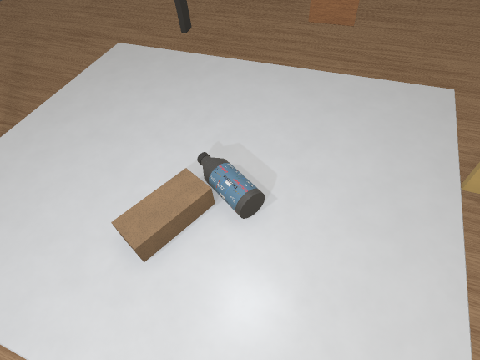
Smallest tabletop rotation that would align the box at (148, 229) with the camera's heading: 49 degrees
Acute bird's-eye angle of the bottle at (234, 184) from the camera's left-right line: 51 degrees
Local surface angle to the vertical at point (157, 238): 0 degrees
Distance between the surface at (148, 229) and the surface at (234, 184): 19 centimetres
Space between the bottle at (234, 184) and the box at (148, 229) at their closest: 1 centimetre
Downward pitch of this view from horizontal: 51 degrees
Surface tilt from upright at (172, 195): 90 degrees
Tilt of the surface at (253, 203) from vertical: 0 degrees
